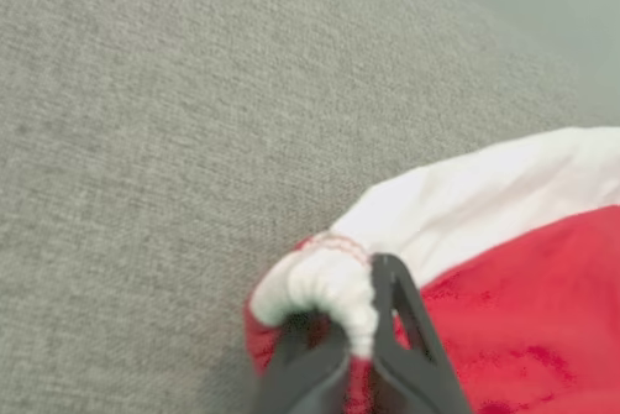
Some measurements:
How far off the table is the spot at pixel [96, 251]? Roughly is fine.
Its height is 0.00 m.
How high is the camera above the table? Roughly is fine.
It's 0.10 m up.
